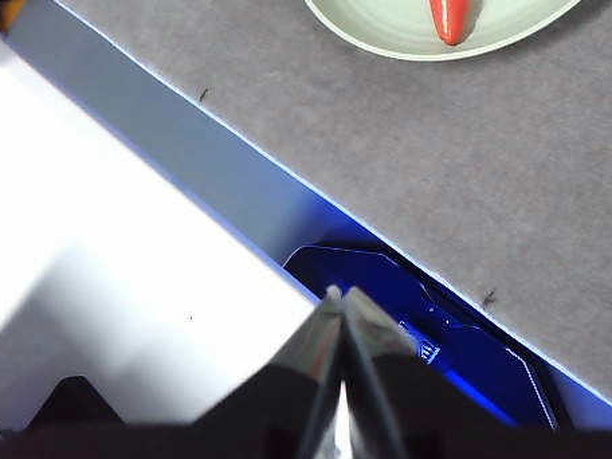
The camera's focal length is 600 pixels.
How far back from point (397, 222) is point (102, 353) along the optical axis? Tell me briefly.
I'd say 0.07 meters.

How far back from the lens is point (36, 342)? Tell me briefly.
The camera is 0.42 meters from point (36, 342).

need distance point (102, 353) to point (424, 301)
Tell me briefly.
The distance is about 0.60 meters.

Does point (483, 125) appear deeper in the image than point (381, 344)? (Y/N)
Y

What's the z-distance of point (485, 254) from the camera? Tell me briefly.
Estimated at 0.31 meters.

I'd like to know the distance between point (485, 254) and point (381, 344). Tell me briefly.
They're about 0.22 meters apart.

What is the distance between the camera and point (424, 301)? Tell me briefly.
It's 0.92 meters away.

